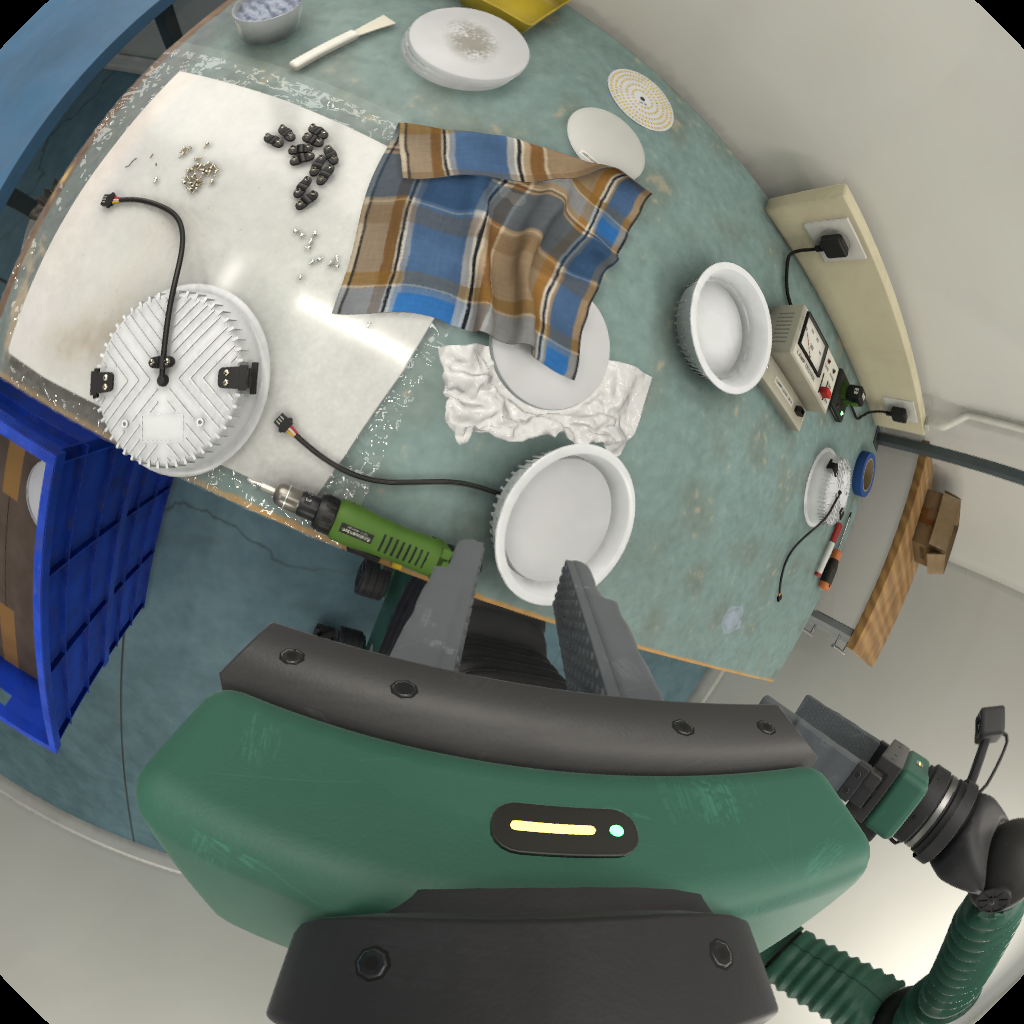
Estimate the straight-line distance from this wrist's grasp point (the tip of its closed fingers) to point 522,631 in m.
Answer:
0.587

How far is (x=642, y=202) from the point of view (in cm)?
37.3

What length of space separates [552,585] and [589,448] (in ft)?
0.492

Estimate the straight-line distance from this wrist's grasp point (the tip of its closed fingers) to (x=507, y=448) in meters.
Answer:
0.235

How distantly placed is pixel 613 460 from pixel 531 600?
0.518ft

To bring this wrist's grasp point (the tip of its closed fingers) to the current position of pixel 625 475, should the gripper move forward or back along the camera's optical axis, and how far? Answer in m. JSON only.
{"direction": "forward", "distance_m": 0.224}

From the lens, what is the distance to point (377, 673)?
6.5 centimetres

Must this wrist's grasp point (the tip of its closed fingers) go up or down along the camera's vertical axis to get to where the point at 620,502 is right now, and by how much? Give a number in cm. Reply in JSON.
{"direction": "up", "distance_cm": 3.8}

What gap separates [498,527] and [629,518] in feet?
0.512

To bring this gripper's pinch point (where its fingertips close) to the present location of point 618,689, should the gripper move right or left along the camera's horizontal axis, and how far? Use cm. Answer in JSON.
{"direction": "right", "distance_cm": 2.3}

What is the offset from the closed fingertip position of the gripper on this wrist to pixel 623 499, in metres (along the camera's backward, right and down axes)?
(-0.243, 0.114, -0.041)

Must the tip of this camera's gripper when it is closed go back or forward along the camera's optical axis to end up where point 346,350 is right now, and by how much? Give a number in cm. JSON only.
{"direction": "forward", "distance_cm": 12.9}

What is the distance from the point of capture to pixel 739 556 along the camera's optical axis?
1.994ft

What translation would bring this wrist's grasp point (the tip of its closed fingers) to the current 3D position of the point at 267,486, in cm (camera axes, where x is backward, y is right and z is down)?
(-11.9, -20.5, -4.9)

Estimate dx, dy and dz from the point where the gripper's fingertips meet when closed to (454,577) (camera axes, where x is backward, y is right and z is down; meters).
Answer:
(0.048, -0.022, -0.006)

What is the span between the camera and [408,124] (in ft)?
0.844

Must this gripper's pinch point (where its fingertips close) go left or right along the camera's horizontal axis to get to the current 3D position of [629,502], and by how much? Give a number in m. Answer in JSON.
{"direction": "right", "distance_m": 0.119}

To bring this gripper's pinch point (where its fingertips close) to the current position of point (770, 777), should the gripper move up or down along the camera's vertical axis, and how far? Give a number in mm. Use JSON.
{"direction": "down", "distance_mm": 17}

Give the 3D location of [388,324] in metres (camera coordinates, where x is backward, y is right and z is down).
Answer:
(-0.319, -0.105, -0.160)

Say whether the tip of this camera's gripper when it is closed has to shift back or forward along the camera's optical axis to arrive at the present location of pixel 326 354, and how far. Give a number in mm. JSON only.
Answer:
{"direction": "forward", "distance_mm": 123}
